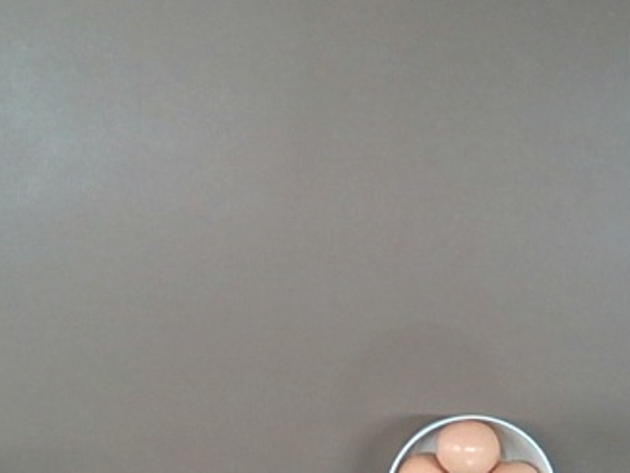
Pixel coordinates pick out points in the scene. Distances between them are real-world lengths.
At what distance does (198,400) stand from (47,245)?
16.0 cm

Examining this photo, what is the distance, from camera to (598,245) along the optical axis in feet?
1.802

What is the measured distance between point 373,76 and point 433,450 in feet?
0.903

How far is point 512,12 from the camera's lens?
550 millimetres

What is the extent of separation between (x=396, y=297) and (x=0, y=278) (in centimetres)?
29.4

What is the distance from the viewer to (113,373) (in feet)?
1.815

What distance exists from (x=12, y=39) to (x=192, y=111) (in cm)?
14.0

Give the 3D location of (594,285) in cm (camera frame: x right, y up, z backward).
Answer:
(20.4, -3.7, -54.9)

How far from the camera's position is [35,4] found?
0.554 metres

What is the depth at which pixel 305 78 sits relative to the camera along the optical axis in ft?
1.810

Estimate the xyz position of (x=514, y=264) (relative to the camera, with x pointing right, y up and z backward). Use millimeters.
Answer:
(145, -21, -550)

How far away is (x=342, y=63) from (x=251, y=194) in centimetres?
11.4

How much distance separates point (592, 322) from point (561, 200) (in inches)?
3.64

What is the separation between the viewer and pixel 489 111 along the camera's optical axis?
55.0 cm

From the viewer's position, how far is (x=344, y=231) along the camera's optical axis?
21.71 inches

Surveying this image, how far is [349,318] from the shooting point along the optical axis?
55.1 centimetres

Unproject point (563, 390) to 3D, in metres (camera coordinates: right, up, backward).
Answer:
(0.184, -0.115, -0.549)

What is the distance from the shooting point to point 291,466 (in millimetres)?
552
